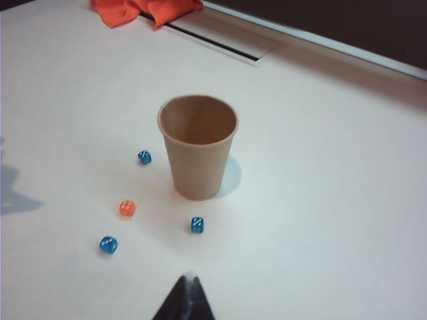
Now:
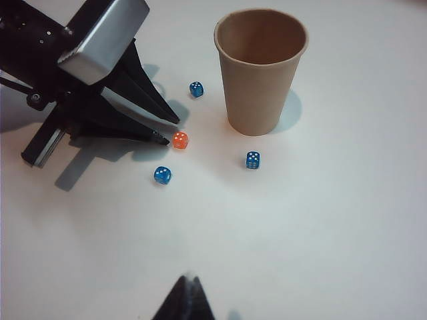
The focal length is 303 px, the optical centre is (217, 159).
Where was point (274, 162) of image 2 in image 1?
[216, 226]
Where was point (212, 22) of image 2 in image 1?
[160, 93]
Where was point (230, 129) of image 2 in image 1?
[176, 194]
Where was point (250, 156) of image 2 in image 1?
[194, 221]
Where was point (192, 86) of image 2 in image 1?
[140, 155]
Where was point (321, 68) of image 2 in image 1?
[256, 137]
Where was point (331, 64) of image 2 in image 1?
[264, 133]
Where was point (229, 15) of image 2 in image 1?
[171, 100]
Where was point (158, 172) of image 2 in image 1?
[104, 242]
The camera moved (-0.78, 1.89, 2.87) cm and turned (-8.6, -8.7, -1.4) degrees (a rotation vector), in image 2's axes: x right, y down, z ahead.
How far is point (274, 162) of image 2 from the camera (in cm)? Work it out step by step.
In image 1: (216, 226)
Lens distortion: small
Corrected for the turn = (216, 226) rotated by (8.6, 8.7, 1.4) degrees = (261, 180)
Parallax in y = 180 - 162 = 18 px
Pixels from centre = 180 - 159 = 21 px
Depth = (focal length · move down - pixels from centre · move ahead) / parallax = (303 · 1.89 - 21 · 2.87) / 18 = (572.67 - 60.27) / 18 = 512.4 / 18 = 28.5 cm
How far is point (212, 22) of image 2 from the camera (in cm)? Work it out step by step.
In image 1: (160, 93)
Lens distortion: small
Corrected for the turn = (160, 93) rotated by (8.6, 8.7, 1.4) degrees = (207, 44)
Parallax in y = 44 - 22 = 22 px
Pixels from centre = 44 - 159 = -115 px
Depth = (focal length · move down - pixels from centre · move ahead) / parallax = (303 · 1.89 - (-115) · 2.87) / 22 = (572.67 - (-330.05)) / 22 = 902.72 / 22 = 41.0 cm
